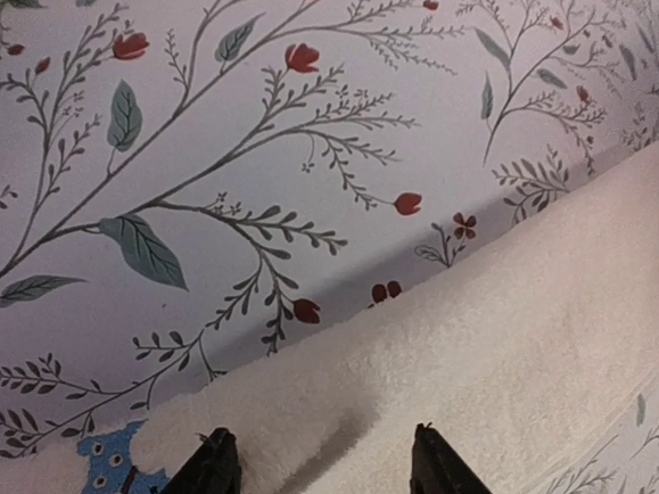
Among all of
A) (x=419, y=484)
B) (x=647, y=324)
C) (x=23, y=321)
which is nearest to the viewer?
(x=419, y=484)

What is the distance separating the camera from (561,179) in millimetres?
168

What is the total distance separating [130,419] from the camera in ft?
0.381

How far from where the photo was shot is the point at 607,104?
188 mm

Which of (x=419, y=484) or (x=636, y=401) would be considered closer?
(x=419, y=484)

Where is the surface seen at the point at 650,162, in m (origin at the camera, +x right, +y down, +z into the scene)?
(0.211, -0.056, 0.190)

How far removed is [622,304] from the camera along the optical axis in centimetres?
16.7

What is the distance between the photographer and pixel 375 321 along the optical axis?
0.423ft

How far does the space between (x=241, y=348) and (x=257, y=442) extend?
0.111ft

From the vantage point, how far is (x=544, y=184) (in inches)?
6.51

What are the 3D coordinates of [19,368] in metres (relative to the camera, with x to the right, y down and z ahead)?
(-0.116, 0.045, 0.109)

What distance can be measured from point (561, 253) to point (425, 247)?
0.239ft

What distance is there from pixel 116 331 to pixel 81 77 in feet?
0.343

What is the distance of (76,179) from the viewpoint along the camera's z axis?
124mm

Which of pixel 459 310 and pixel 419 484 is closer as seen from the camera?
pixel 419 484

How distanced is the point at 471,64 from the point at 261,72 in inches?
3.98

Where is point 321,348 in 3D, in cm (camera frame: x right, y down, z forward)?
(-0.3, 3.2, 12.1)

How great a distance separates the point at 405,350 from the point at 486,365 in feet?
0.141

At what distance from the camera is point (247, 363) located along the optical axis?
128 mm

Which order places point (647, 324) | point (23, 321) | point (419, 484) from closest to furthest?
1. point (419, 484)
2. point (23, 321)
3. point (647, 324)

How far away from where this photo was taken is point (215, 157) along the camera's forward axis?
136 mm

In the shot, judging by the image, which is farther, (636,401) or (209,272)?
(636,401)
